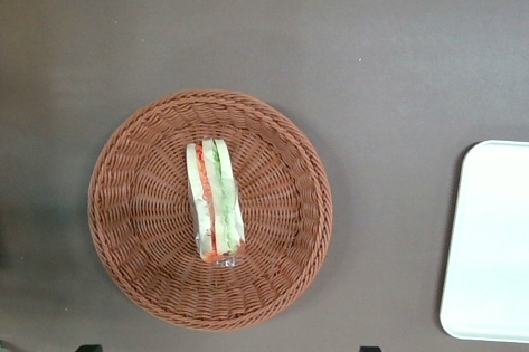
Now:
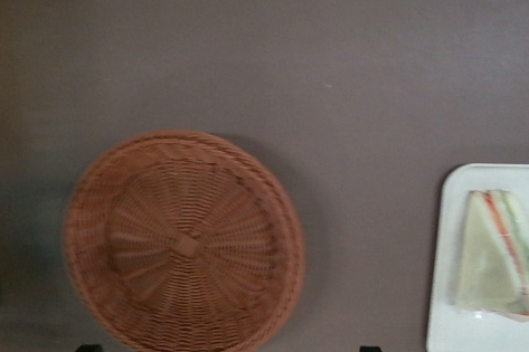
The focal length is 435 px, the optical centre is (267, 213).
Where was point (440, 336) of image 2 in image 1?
[452, 309]
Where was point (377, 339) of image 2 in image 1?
[392, 310]
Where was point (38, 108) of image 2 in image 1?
[68, 66]
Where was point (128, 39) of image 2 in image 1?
[166, 2]
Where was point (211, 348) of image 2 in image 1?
[232, 313]
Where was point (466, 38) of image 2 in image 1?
[490, 22]
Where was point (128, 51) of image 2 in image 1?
[165, 14]
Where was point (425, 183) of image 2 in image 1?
[445, 158]
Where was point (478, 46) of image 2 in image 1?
[500, 30]
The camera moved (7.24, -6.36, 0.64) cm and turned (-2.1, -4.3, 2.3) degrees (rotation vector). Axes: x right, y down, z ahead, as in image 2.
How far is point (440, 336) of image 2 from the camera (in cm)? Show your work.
Same point in image 1: (452, 309)
Lens distortion: small
Without the rotation = (452, 309) rotated by (2.1, 4.3, -2.3) degrees = (494, 287)
Parallax in x = 494 - 440 = 54 px
Pixels from centre = 494 - 267 = 227 px
Depth = (focal length * move right - pixels from centre * move ahead) / parallax = (435 * 7.24 - 227 * 0.64) / 54 = (3149.4 - 145.28) / 54 = 3004.12 / 54 = 55.6 cm
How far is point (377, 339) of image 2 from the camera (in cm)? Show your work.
Same point in image 1: (392, 310)
Lens distortion: small
Without the rotation = (392, 310) rotated by (2.1, 4.3, -2.3) degrees = (431, 290)
Parallax in x = 431 - 377 = 54 px
Pixels from centre = 431 - 267 = 164 px
Depth = (focal length * move right - pixels from centre * move ahead) / parallax = (435 * 7.24 - 164 * 0.64) / 54 = (3149.4 - 104.96) / 54 = 3044.44 / 54 = 56.4 cm
